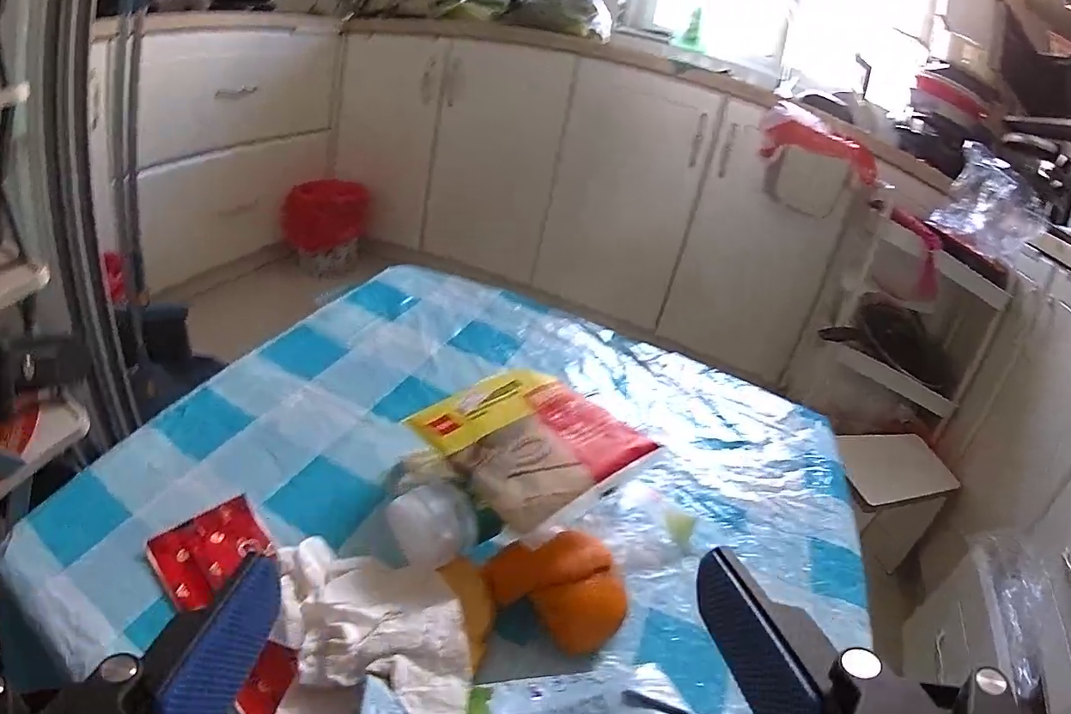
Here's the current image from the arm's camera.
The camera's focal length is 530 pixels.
- If the image were wrongly displayed as its mirror image, which way would one look from the plastic bottle at pixel (434, 524) to find the red wrapper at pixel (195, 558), right or left?
- right
- Which side should I shove the red wrapper from, right or left, so it slides out of the frame across the more distant side edge?
- left
